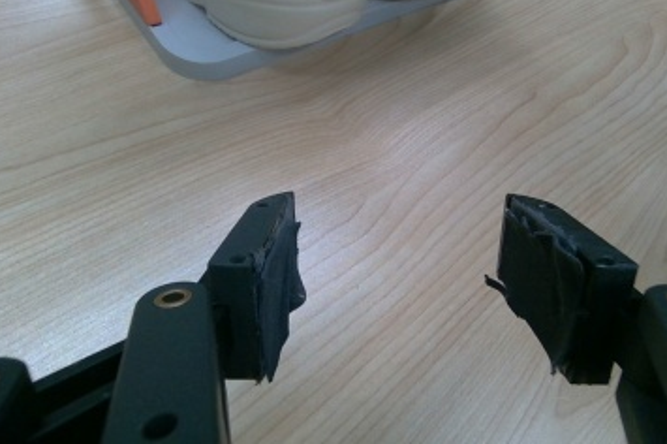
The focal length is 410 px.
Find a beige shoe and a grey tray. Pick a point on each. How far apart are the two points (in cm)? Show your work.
Beige shoe: pixel (269, 19), depth ≈ 18.8 cm
Grey tray: pixel (196, 49), depth ≈ 19.5 cm
Offset in the image plane ≈ 3.8 cm
Depth offset = 19.5 - 18.8 = 0.7 cm
Distance = sqrt(offset in the image plane^2 + depth offset^2) = sqrt(3.8^2 + 0.7^2) = 3.9 cm
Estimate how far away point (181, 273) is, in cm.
16.1
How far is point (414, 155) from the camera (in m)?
0.220
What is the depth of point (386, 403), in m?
0.162
